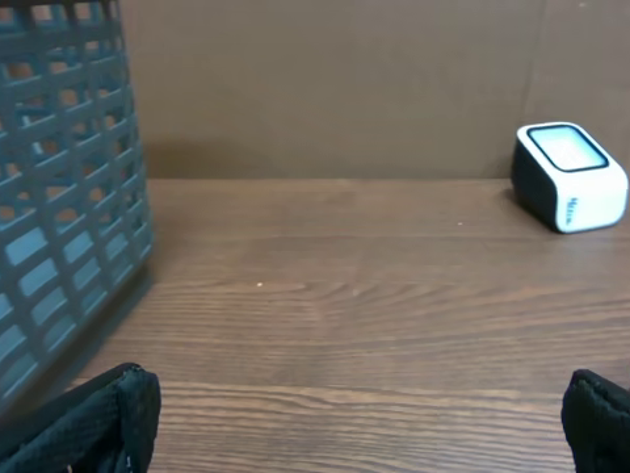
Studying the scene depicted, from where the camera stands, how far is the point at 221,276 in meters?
0.430

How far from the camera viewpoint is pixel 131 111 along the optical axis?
352mm

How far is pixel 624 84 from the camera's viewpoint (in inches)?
19.69

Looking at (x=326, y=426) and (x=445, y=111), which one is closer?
(x=326, y=426)

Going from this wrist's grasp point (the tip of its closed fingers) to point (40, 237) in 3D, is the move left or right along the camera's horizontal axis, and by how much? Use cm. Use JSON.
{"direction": "left", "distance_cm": 17.2}

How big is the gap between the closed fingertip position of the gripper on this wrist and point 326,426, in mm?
197

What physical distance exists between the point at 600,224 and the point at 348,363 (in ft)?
1.103

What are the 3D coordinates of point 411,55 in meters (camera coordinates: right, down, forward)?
(0.124, -0.231, 0.536)

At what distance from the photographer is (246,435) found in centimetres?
27.3

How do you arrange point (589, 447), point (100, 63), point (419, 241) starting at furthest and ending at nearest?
point (419, 241), point (100, 63), point (589, 447)

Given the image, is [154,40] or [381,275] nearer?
[381,275]

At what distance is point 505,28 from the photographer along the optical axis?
497 millimetres

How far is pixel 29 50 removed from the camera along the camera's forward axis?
9.87 inches

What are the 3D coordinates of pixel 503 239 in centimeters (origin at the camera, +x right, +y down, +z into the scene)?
(20.3, 0.3, 44.1)

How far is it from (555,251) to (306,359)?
0.278m

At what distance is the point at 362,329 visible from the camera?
0.346 meters

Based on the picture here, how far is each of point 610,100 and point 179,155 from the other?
61.3cm

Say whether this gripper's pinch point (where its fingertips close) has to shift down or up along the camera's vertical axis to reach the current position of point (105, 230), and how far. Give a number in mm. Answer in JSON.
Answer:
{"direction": "up", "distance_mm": 38}

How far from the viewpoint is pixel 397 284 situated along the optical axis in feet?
1.288

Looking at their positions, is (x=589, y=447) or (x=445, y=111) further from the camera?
(x=445, y=111)

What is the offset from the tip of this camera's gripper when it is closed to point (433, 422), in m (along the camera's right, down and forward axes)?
(0.067, 0.085, 0.170)

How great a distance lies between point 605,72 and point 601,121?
63 millimetres

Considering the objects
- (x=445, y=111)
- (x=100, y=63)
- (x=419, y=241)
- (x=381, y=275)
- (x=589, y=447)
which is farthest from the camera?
(x=445, y=111)

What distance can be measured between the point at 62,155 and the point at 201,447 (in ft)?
0.658

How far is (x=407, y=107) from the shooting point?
1.868ft

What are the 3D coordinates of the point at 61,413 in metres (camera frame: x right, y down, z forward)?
(-0.041, 0.029, 0.074)

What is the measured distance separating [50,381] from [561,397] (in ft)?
1.124
